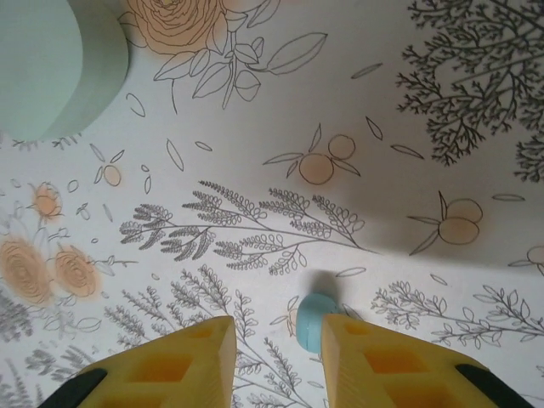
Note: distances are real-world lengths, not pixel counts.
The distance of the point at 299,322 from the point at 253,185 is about 0.052 metres.
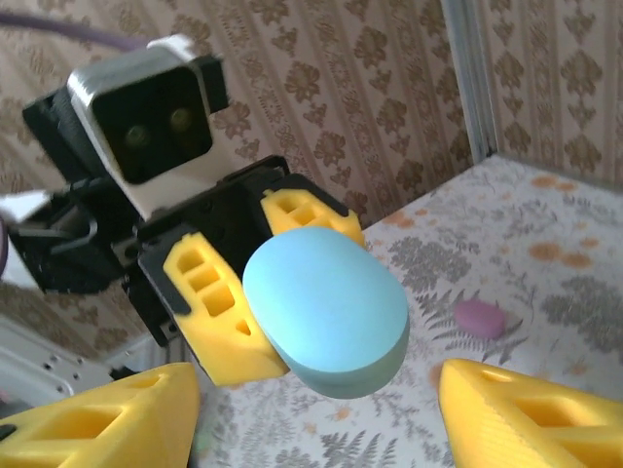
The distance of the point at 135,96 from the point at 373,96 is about 0.655 metres.
